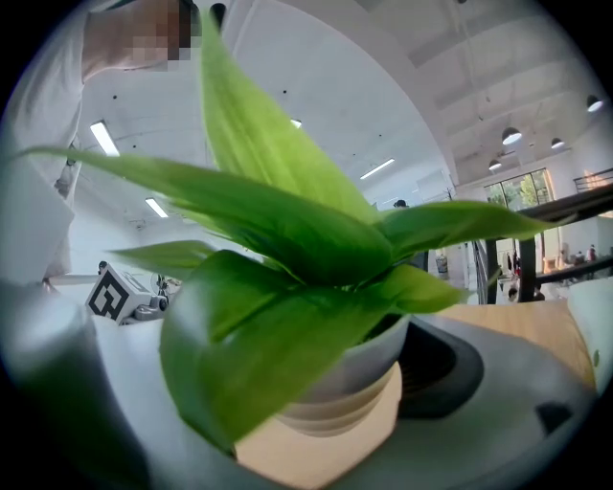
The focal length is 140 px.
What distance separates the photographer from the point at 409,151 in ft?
11.281

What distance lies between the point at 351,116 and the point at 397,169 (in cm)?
251.5

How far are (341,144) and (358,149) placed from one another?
0.747 metres

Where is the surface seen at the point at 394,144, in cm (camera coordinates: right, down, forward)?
(254.0, -297.1, 355.7)

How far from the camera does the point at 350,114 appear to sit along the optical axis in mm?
2474

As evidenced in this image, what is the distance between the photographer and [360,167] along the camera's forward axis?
4.728 metres

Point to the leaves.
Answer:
[286, 250]

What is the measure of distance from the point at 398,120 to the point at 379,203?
2883 millimetres

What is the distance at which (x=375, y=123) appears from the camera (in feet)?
9.274

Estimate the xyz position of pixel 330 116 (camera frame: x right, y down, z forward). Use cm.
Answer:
(41.7, -262.9, 245.9)

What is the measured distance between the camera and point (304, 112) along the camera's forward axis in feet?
7.301

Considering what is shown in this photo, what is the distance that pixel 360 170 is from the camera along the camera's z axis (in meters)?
4.793

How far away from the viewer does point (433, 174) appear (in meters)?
3.349

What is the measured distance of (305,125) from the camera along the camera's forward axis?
8.546 feet
